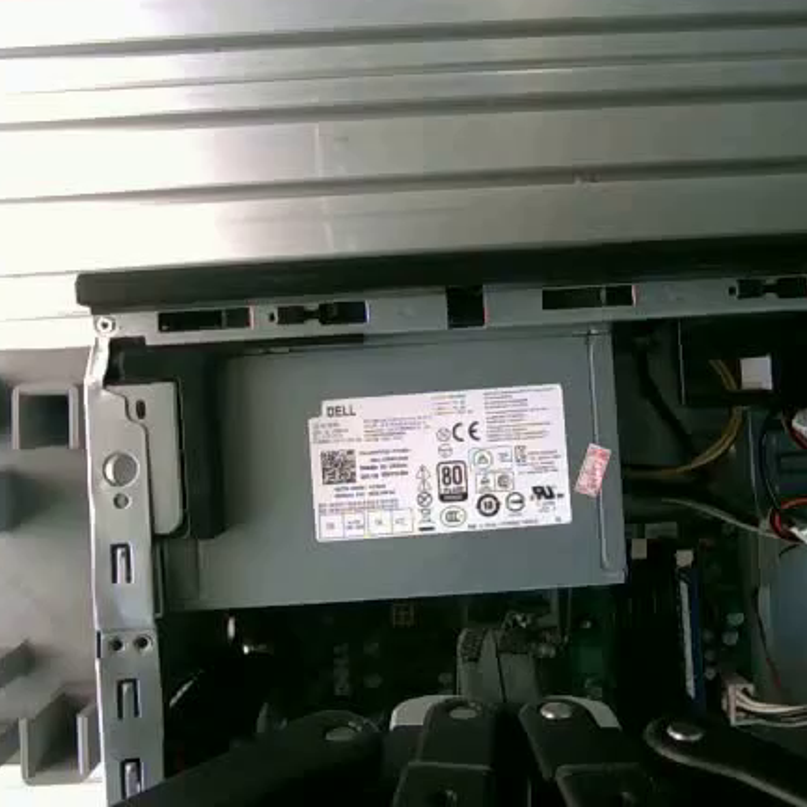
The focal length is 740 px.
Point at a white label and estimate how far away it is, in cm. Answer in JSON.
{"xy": [442, 461], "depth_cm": 22.4}
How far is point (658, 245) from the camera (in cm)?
21.8
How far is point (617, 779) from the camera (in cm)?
9.0
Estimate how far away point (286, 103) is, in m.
0.386
